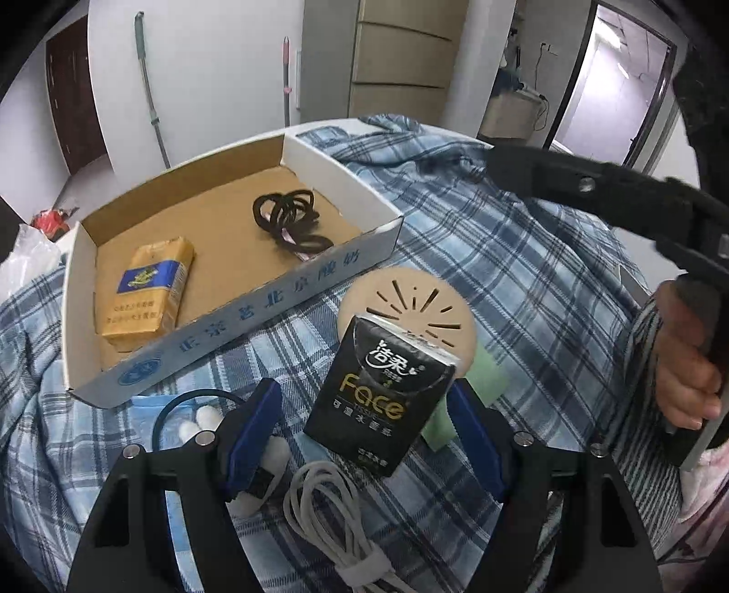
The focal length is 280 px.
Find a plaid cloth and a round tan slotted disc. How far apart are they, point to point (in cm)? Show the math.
Plaid cloth: pixel (532, 266), depth ≈ 23.1 cm
Round tan slotted disc: pixel (413, 299), depth ≈ 16.0 cm
Gap across the image ≈ 13.7 cm
Depth gap = 23.1 - 16.0 = 7.1 cm
Straight-line distance = sqrt(gap across the image^2 + depth gap^2) = sqrt(13.7^2 + 7.1^2) = 15.4 cm
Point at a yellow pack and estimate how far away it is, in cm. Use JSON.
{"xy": [142, 314], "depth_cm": 13.2}
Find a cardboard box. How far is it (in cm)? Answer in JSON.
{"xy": [244, 281], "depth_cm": 18.3}
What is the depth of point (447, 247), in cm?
23.1
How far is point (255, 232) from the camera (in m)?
0.211
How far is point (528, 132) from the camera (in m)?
1.628
